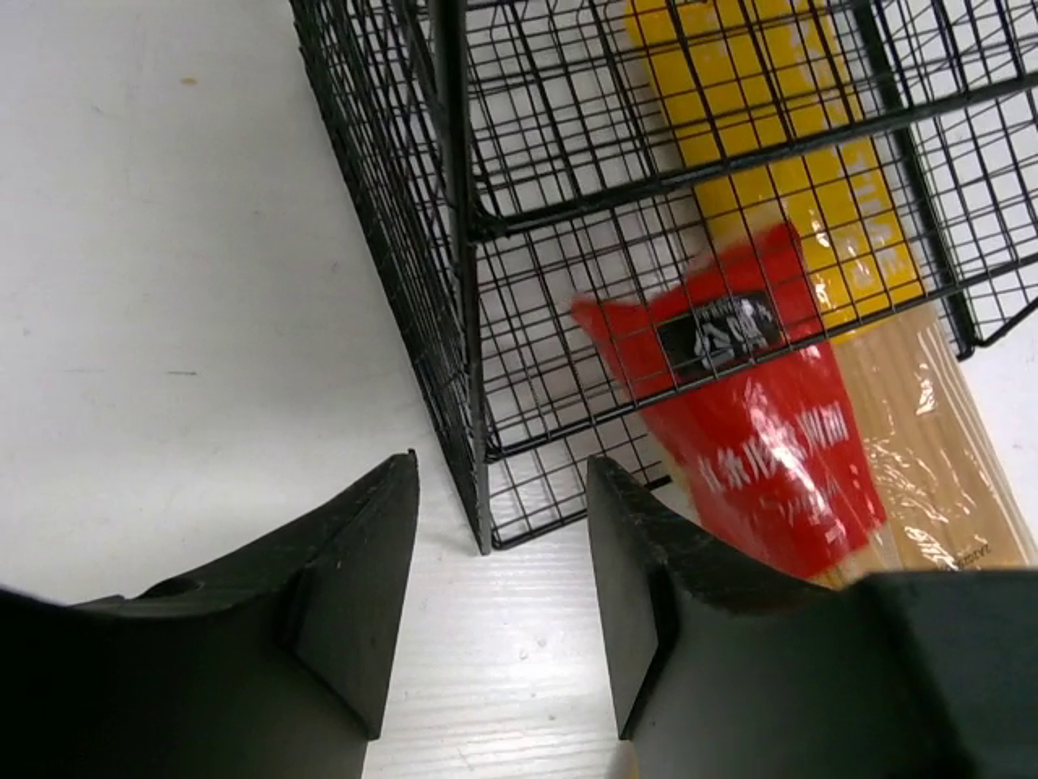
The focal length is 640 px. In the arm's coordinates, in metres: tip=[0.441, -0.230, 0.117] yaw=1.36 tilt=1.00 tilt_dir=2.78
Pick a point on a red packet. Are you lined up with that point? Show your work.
Red packet: pixel (766, 442)
Where the gripper would land if lowered vertically: (486, 466)
Error right in the picture ≈ 0.083 m
Error up in the picture ≈ 0.007 m
Picture right, in the arm's axes = (cos(yaw), sin(yaw)) = (cos(1.36), sin(1.36)) = (0.209, 0.978)
Picture up, in the arm's axes = (-sin(yaw), cos(yaw)) = (-0.978, 0.209)
Move = error right × picture right + error up × picture up = 0.083 × (0.209, 0.978) + 0.007 × (-0.978, 0.209) = (0.011, 0.083) m
New position = tip + move = (0.441, -0.230) + (0.011, 0.083) = (0.452, -0.147) m
Distance to move = √(0.011² + 0.083²) = 0.084 m
Lined up (within 0.02 m)? 0.084 ≥ 0.02, so no
